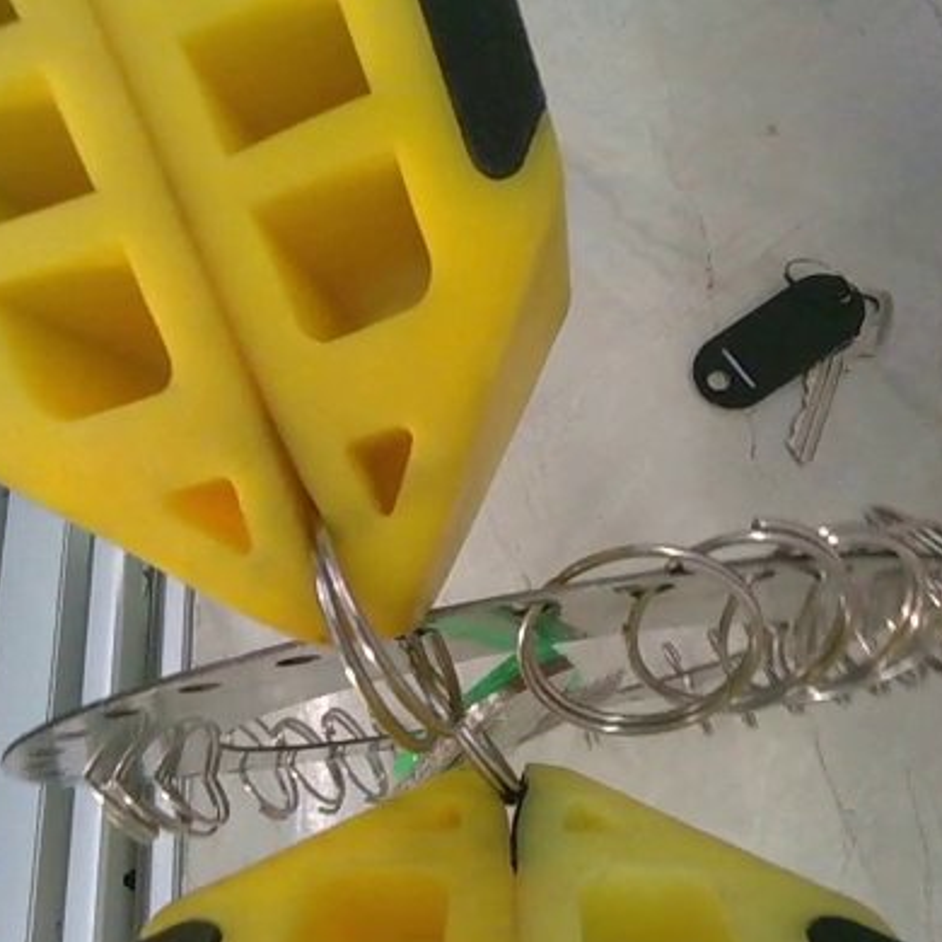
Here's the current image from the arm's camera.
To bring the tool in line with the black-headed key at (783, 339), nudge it right.
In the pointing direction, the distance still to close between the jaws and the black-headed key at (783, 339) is 17 cm.
